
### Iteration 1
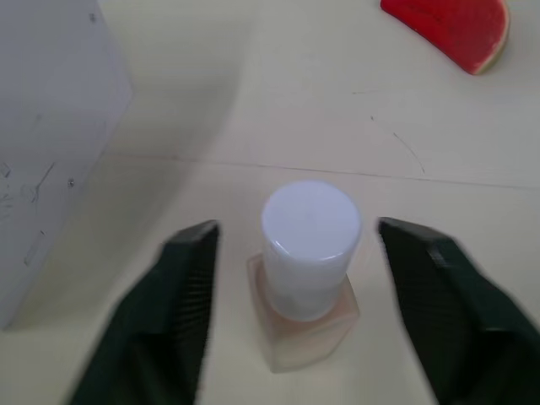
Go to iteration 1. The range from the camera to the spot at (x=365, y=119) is 24.9 cm.

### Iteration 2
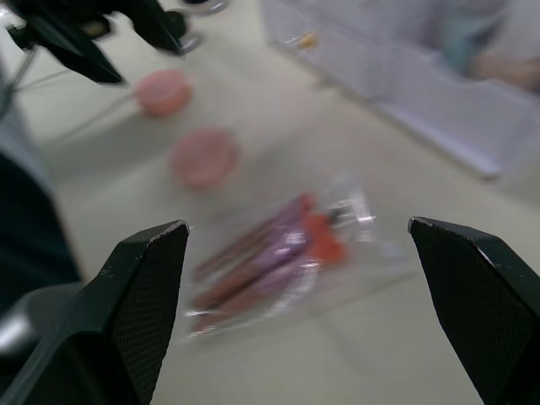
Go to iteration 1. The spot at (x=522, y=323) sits 6.3 cm from the camera.
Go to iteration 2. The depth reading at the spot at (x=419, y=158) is 25.3 cm.

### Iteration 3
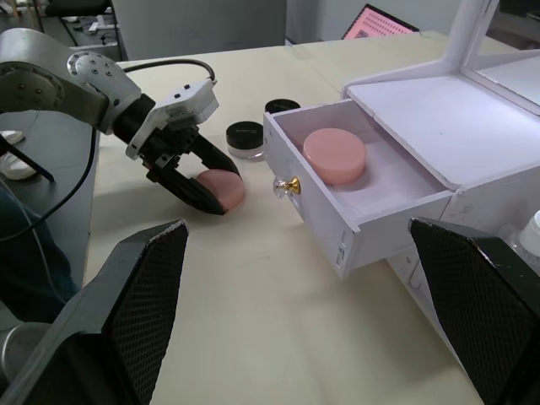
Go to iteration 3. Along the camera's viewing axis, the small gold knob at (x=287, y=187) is 24.6 cm out.
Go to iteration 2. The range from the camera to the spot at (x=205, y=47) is 39.0 cm.
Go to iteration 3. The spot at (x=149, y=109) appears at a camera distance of 32.9 cm.
